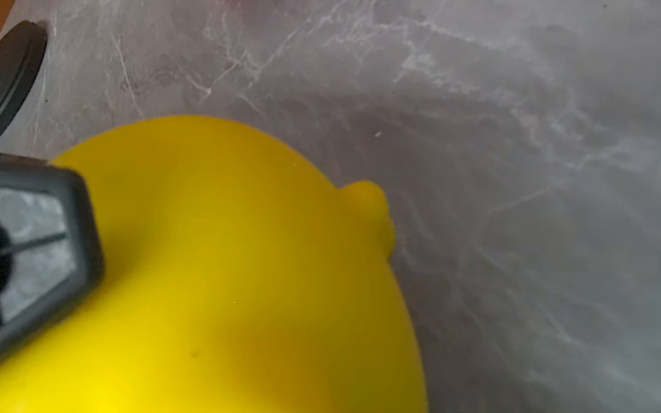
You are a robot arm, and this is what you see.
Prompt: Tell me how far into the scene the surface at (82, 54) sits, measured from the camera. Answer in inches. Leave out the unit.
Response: 14.8

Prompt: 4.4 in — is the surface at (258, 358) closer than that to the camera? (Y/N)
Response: Y.

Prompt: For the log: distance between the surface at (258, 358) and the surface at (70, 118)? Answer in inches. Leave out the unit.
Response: 12.7

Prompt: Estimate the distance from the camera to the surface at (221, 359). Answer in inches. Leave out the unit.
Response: 2.8

